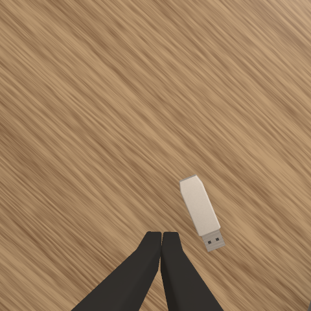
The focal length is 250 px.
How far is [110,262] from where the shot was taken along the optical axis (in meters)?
0.171

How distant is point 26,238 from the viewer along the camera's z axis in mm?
177

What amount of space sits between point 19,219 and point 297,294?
0.191 meters

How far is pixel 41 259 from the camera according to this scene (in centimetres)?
17.7

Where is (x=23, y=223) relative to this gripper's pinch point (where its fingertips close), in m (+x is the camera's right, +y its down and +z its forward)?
(-0.093, -0.009, 0.015)

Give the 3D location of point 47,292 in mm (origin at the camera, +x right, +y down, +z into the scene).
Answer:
(-74, 93, 178)

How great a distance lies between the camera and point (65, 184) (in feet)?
0.560

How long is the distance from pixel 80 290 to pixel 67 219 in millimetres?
49

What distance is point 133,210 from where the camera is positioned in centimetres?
16.7

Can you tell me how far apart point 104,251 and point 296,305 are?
0.132 metres

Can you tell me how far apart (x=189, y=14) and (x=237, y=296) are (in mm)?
184

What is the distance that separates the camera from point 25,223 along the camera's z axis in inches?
6.93

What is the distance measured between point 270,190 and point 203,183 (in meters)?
0.043

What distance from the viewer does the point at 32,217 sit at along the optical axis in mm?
175

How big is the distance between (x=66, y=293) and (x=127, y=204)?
76 mm

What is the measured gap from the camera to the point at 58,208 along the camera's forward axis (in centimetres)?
17.2

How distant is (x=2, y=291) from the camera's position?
0.596 feet

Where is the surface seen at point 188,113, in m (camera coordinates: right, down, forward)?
(0.021, -0.026, 0.158)

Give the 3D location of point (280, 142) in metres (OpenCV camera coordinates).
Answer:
(0.079, -0.008, 0.153)
